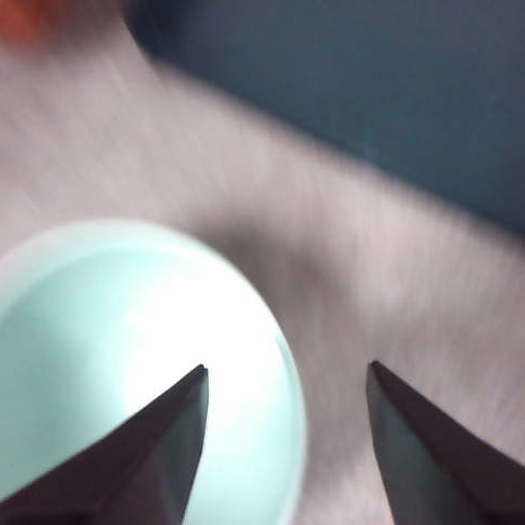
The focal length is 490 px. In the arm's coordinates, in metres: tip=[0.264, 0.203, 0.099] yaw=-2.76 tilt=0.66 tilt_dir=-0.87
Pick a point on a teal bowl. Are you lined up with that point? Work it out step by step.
Teal bowl: pixel (100, 311)
Where the gripper would land, going straight down: (330, 383)
Gap right in the picture ≈ -0.087 m
Gap up in the picture ≈ 0.026 m
Picture right, in the arm's axes = (cos(yaw), sin(yaw)) = (cos(-2.76), sin(-2.76)) = (-0.928, -0.372)
Picture up, in the arm's axes = (-sin(yaw), cos(yaw)) = (0.372, -0.928)
Move = gap right × picture right + gap up × picture up = -0.087 × (-0.928, -0.372) + 0.026 × (0.372, -0.928) = (0.090, 0.008) m
New position = tip + move = (0.264, 0.203) + (0.090, 0.008) = (0.354, 0.211) m
Distance to move = √(0.090² + 0.008²) = 0.090 m
Lined up (within 0.02 m)? 0.090 ≥ 0.02, so no
